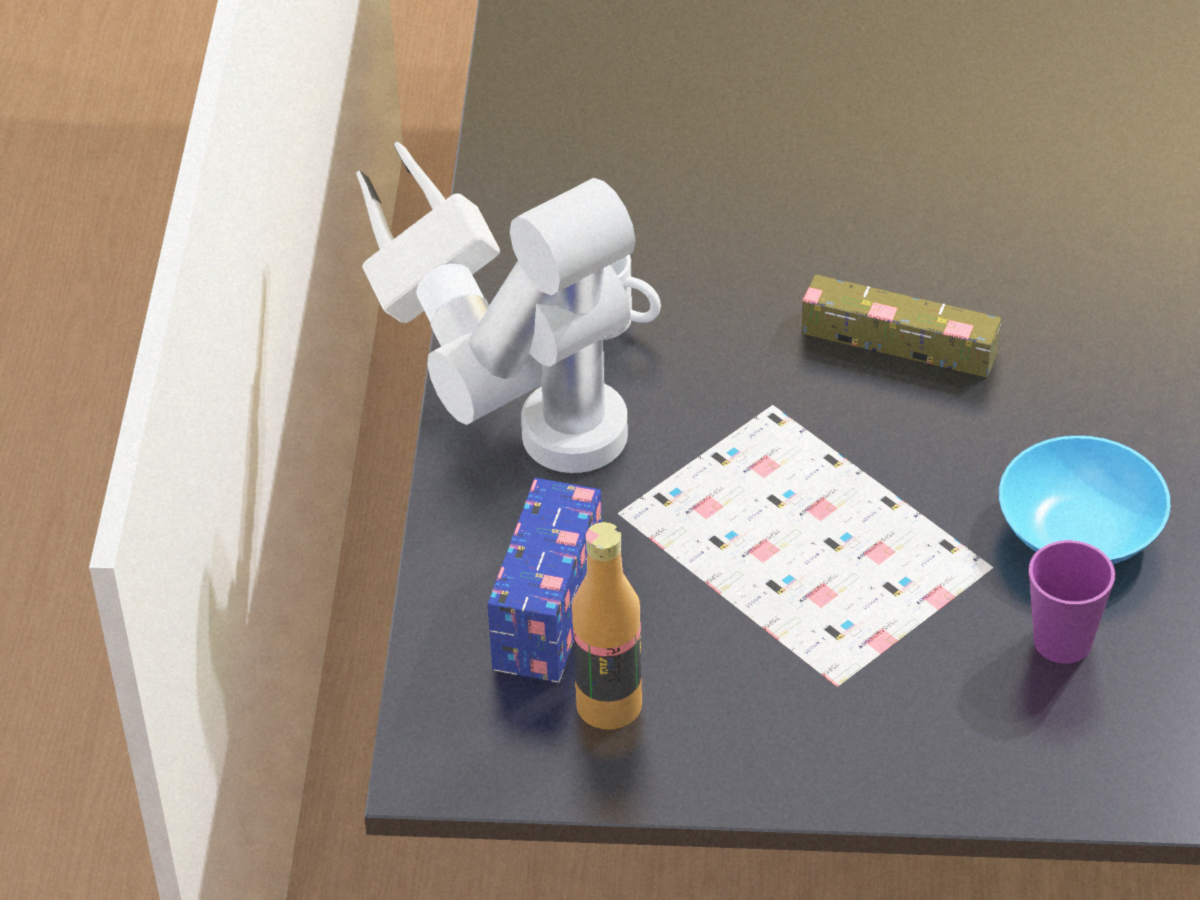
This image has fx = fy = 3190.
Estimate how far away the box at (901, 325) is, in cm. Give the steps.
Physical size ≈ 20.3 cm
Endpoints: (802, 302), (998, 348)
Size in the image = √((998 - 802)² + (348 - 302)²) = 201 px
Distance from the camera = focal length · physical size / size in the image = 3190 · 20.3 / 201 = 322.2 cm
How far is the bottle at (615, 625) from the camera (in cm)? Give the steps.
Physical size ≈ 5.8 cm
Endpoints: (573, 627), (639, 624)
Size in the image = √((639 - 573)² + (627 - 624)²) = 66 px
Distance from the camera = focal length · physical size / size in the image = 3190 · 5.8 / 66 = 280.3 cm
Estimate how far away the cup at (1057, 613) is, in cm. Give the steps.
Physical size ≈ 11.0 cm
Endpoints: (1044, 655), (1081, 542)
Size in the image = √((1081 - 1044)² + (655 - 542)²) = 119 px
Distance from the camera = focal length · physical size / size in the image = 3190 · 11.0 / 119 = 294.9 cm
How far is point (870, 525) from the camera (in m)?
3.065
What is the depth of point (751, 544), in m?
3.052
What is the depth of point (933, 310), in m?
3.199
